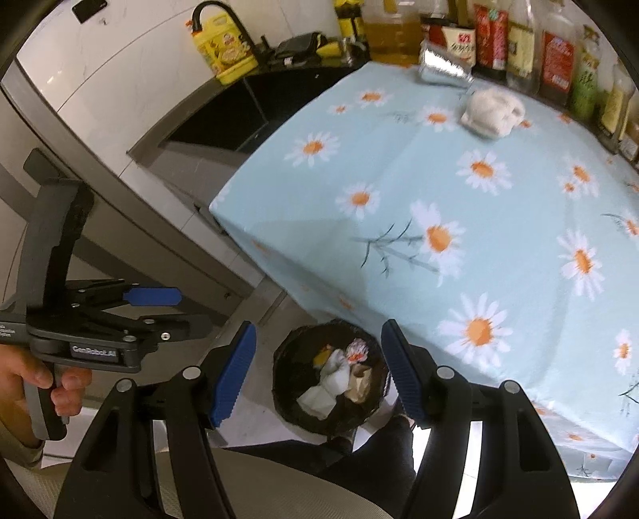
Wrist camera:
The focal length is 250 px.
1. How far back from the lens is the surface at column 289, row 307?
About 112.4 cm.
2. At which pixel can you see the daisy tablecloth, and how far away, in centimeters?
column 459, row 192, 18.0 cm
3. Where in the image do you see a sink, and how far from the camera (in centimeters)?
column 224, row 120, 58.0 cm
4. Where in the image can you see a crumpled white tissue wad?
column 493, row 112
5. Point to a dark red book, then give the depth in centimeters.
Dark red book not found.
